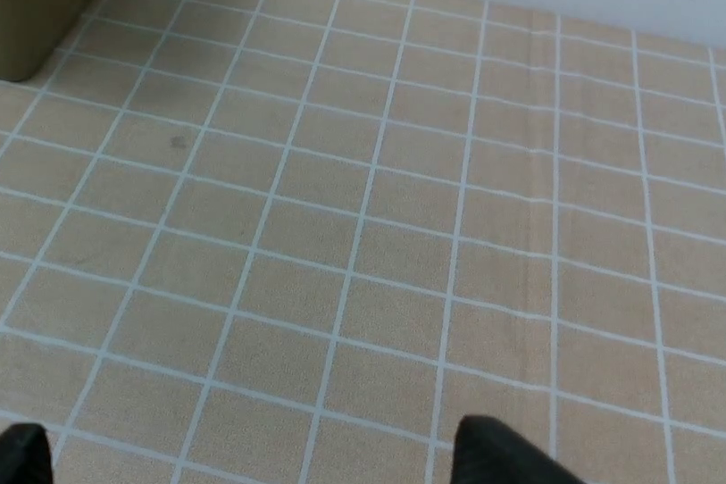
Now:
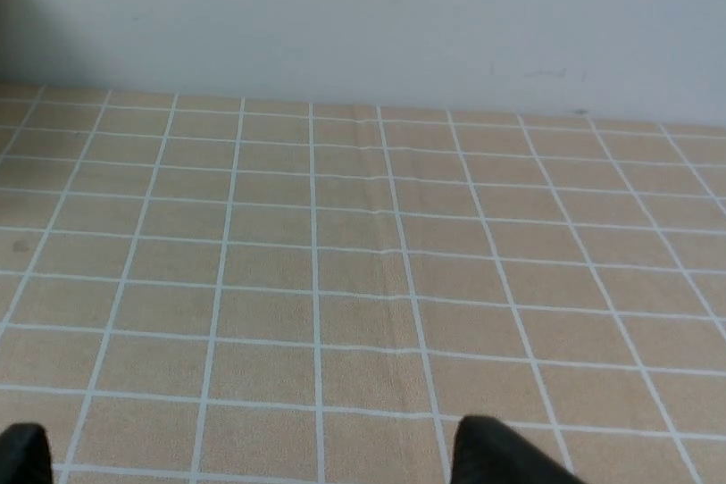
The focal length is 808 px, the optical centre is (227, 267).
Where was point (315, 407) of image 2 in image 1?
[438, 362]
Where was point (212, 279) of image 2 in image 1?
[356, 207]
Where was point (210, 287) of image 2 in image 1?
[353, 216]
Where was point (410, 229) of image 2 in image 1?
[565, 176]
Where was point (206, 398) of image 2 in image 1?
[337, 335]
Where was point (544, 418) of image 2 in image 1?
[657, 410]
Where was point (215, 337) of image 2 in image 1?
[352, 272]
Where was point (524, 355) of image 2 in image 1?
[653, 340]
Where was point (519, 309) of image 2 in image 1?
[659, 287]
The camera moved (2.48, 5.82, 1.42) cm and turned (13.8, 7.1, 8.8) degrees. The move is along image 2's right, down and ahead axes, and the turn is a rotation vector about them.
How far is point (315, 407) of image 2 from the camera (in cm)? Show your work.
Same point in image 1: (438, 362)
Lens distortion: small
With the camera's turn undone = (438, 362) rotated by (-13.8, -7.1, -8.8) degrees = (370, 536)
Parallax in y = 536 - 407 = 129 px
Pixels from centre = 536 - 267 = 269 px
Depth = (focal length * move down - pixels from centre * move ahead) / parallax = (808 * 5.82 - 269 * 1.42) / 129 = (4702.56 - 381.98) / 129 = 4320.58 / 129 = 33.5 cm
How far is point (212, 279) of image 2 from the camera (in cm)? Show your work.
Same point in image 1: (356, 207)
Lens distortion: small
With the camera's turn undone = (356, 207) rotated by (-13.8, -7.1, -8.8) degrees = (260, 391)
Parallax in y = 391 - 279 = 112 px
Pixels from centre = 391 - 267 = 124 px
Depth = (focal length * move down - pixels from centre * move ahead) / parallax = (808 * 5.82 - 124 * 1.42) / 112 = (4702.56 - 176.08) / 112 = 4526.48 / 112 = 40.4 cm
